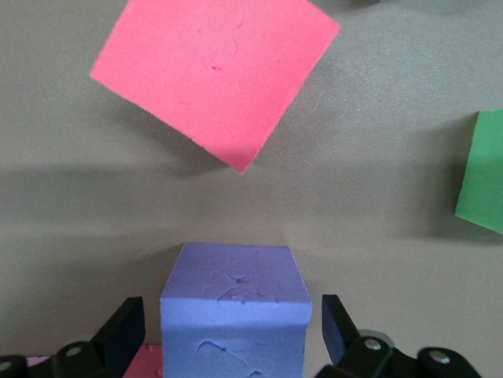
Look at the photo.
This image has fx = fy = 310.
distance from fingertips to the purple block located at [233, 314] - 1.9 inches
